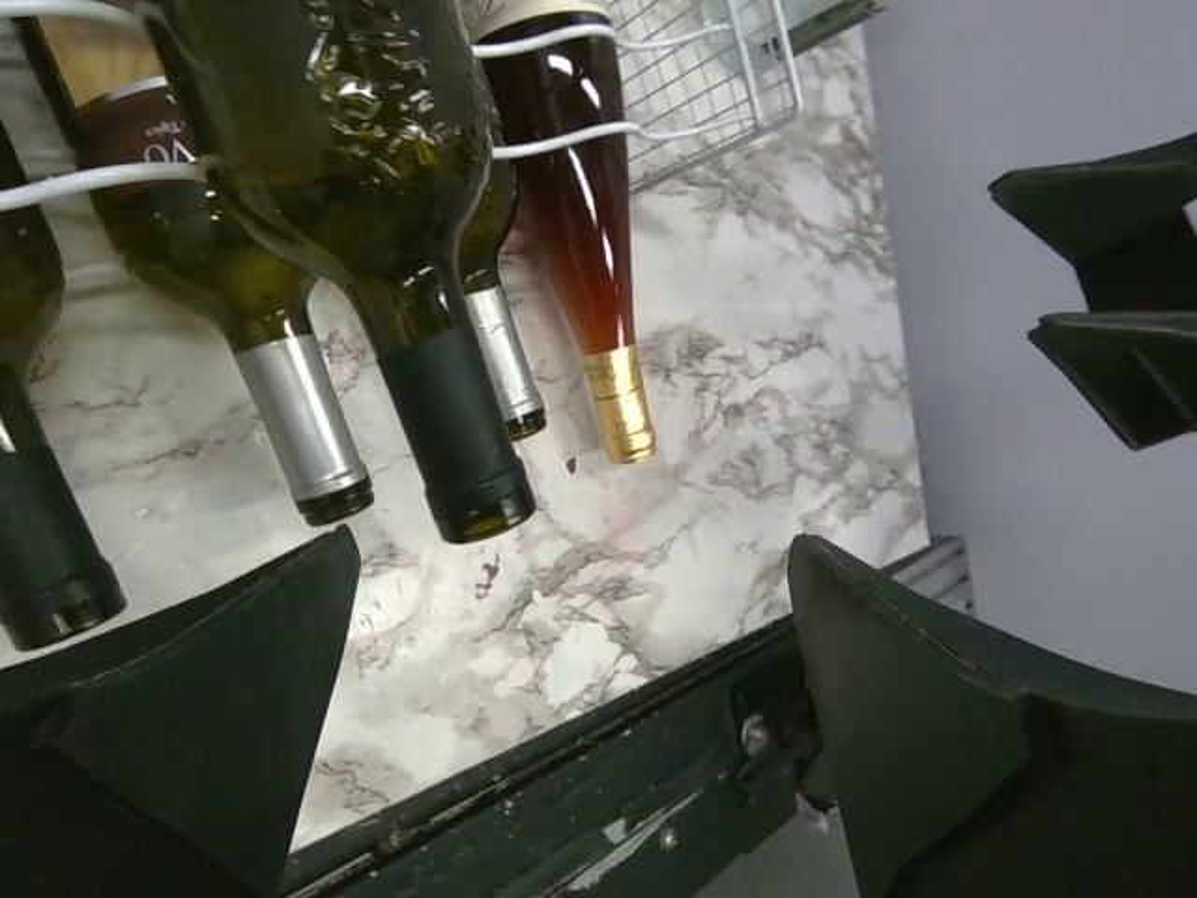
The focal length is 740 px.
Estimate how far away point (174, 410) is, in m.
0.285
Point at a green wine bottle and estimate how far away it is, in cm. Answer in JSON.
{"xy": [60, 590], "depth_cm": 20.9}
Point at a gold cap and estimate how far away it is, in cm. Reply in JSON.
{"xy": [612, 373], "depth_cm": 39.0}
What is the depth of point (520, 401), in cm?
33.2
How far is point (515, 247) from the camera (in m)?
0.405
